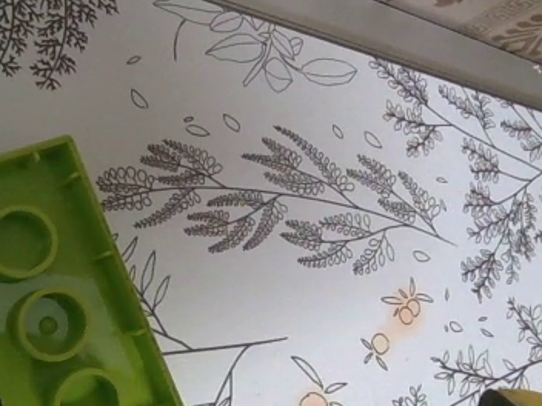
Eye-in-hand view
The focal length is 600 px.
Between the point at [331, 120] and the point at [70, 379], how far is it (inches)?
4 in.
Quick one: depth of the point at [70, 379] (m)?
0.11 m.
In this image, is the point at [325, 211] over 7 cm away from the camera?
Yes.
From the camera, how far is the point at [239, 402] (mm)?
136 mm.
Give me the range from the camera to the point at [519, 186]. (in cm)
21 cm.
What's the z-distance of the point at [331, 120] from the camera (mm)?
171 mm.
